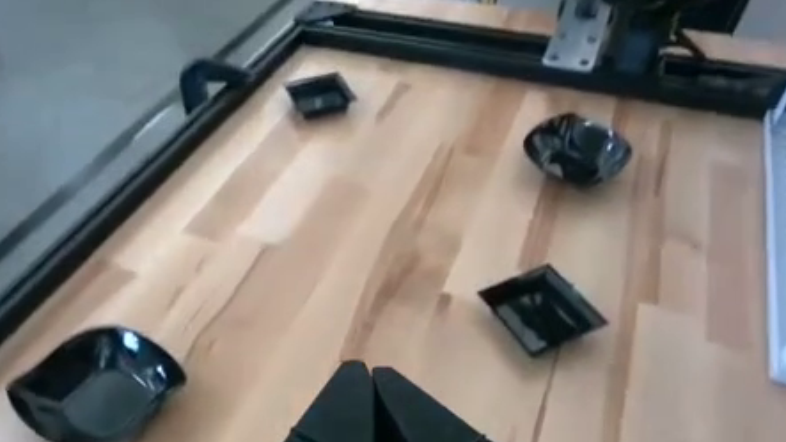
The distance separating the small black dish @ x=93, y=391 from the fingertips is 301 millimetres.
